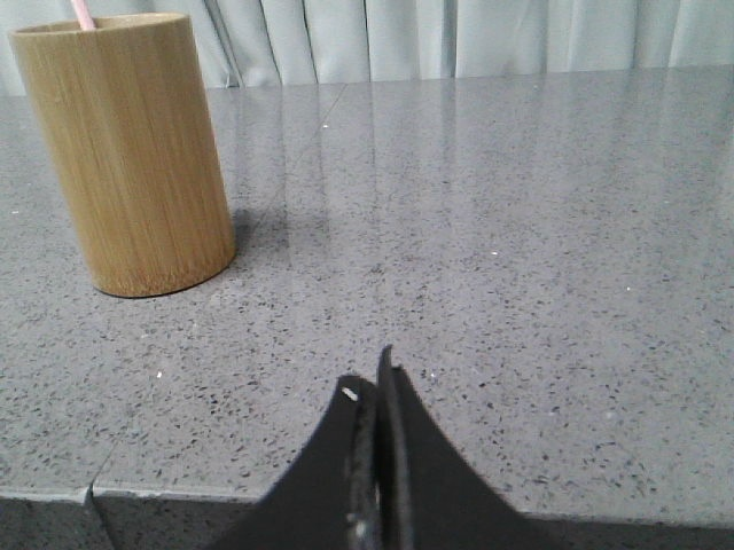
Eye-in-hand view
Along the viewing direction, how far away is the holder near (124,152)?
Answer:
approx. 262 mm
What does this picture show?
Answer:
A tan, wood-look cup with something pink sticking out of it stands on a speckled grey surface, with pale vertical folds or panels behind and dark gripper jaws at the bottom edge.
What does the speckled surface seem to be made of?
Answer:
It seems to be made of polished stone, such as granite.
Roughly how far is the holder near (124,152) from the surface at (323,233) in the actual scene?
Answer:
approx. 128 mm
